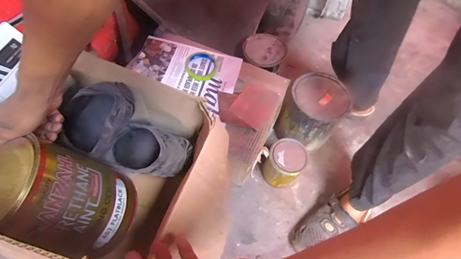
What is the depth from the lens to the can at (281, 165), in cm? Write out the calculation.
Edges: (299, 142), (267, 183)
Actual size parallel to the image plane ~ 14.9 cm
Size in the image = sqrt((299 - 267)**2 + (183 - 142)**2) = 52 px
Focal length ~ 270 px
Distance from the camera = focal length * actual size / size in the image = 270 * 14.9 / 52 = 77.4 cm
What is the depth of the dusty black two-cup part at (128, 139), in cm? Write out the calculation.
Edges: (64, 103), (189, 159)
Actual size parallel to the image plane ~ 26.4 cm
Size in the image = sqrt((189 - 64)**2 + (159 - 103)**2) = 137 px
Distance from the camera = focal length * actual size / size in the image = 270 * 26.4 / 137 = 52.0 cm
